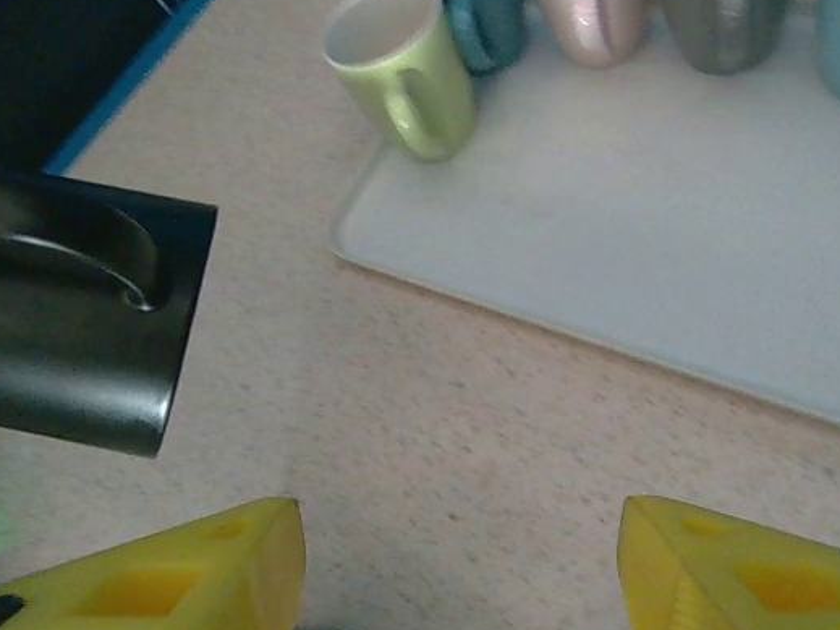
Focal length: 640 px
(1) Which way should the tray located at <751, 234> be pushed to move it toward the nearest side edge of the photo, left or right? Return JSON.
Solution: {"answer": "right"}
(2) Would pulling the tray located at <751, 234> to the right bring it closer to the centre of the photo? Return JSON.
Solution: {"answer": "no"}
